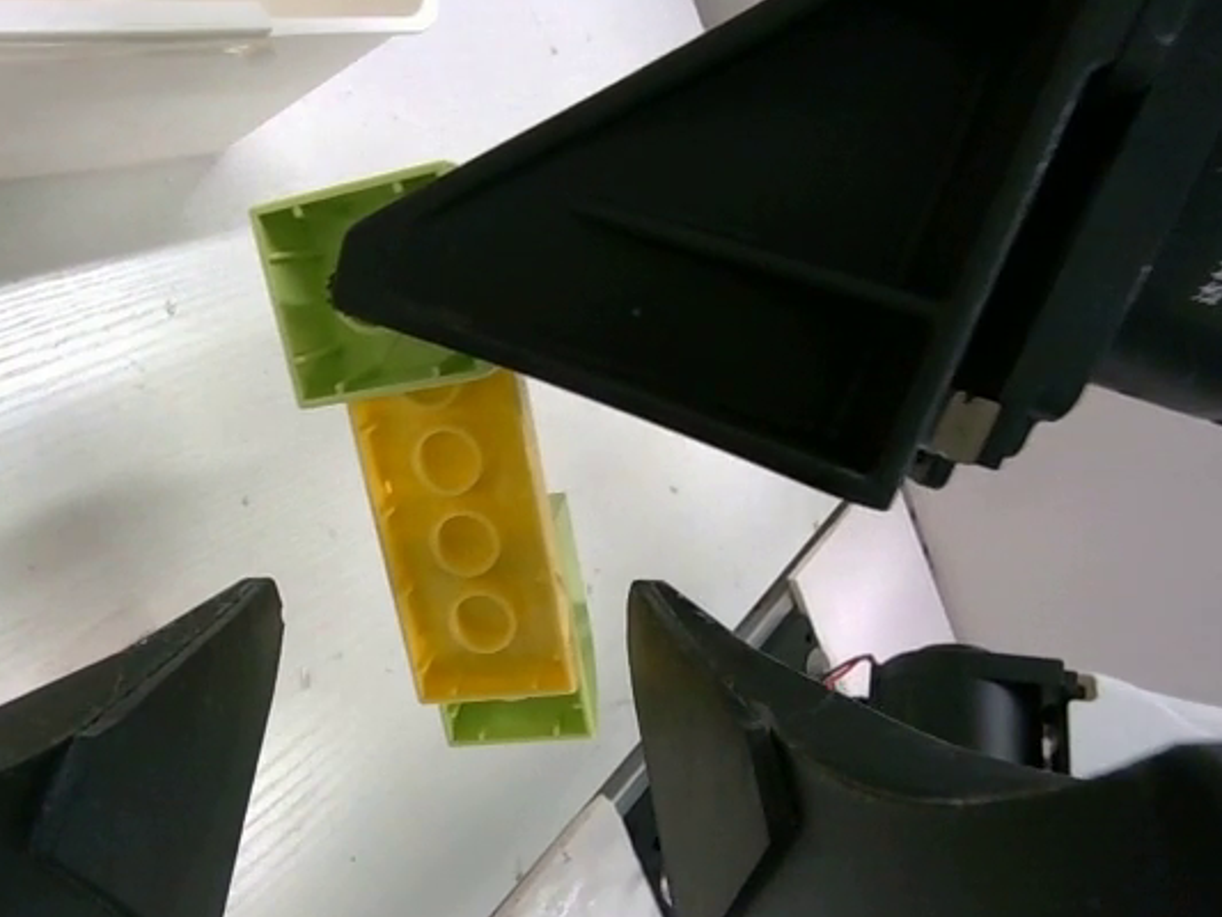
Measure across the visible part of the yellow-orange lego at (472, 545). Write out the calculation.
Real span: about 3.1 cm
Endpoints: (386, 564), (550, 529)
Span in pixels = sqrt((550 - 386)^2 + (564 - 529)^2) = 168 px
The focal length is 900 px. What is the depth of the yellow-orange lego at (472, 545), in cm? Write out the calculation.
Distance from the camera = focal length * real span / span in pixels = 900 * 3.1 / 168 = 16.6 cm
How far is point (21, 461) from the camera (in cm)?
23.8
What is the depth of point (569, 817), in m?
0.363
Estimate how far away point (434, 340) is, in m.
0.126
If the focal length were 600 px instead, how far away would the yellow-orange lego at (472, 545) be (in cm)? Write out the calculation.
Distance from the camera = focal length * real span / span in pixels = 600 * 3.1 / 168 = 11.1 cm
